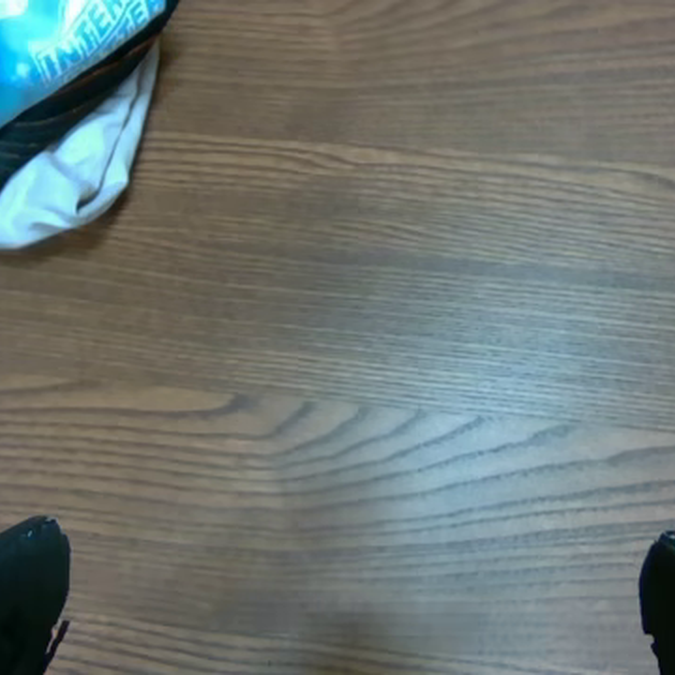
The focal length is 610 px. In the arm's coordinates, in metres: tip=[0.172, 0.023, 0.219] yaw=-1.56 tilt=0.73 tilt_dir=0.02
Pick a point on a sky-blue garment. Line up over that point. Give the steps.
Sky-blue garment: pixel (51, 36)
Where the gripper would land: (358, 525)
Error right in the picture ≈ -0.149 m
Error up in the picture ≈ 0.225 m
Picture right, in the arm's axes = (cos(yaw), sin(yaw)) = (cos(-1.56), sin(-1.56)) = (0.011, -1.000)
Picture up, in the arm's axes = (-sin(yaw), cos(yaw)) = (1.000, 0.011)
Move = error right × picture right + error up × picture up = -0.149 × (0.011, -1.000) + 0.225 × (1.000, 0.011) = (0.223, 0.151) m
Target = tip + move = (0.172, 0.023) + (0.223, 0.151) = (0.395, 0.174) m
Distance to move = √(0.223² + 0.151²) = 0.269 m
Lined up before the move (within 0.02 m)? 0.269 ≥ 0.02, so no
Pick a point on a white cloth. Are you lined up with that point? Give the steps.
White cloth: pixel (64, 188)
Where the gripper would land: (358, 525)
Error right in the picture ≈ -0.157 m
Error up in the picture ≈ 0.171 m
Picture right, in the arm's axes = (cos(yaw), sin(yaw)) = (cos(-1.56), sin(-1.56)) = (0.011, -1.000)
Picture up, in the arm's axes = (-sin(yaw), cos(yaw)) = (1.000, 0.011)
Move = error right × picture right + error up × picture up = -0.157 × (0.011, -1.000) + 0.171 × (1.000, 0.011) = (0.169, 0.159) m
Target = tip + move = (0.172, 0.023) + (0.169, 0.159) = (0.341, 0.182) m
Distance to move = √(0.169² + 0.159²) = 0.232 m
Lined up (within 0.02 m)? 0.232 ≥ 0.02, so no
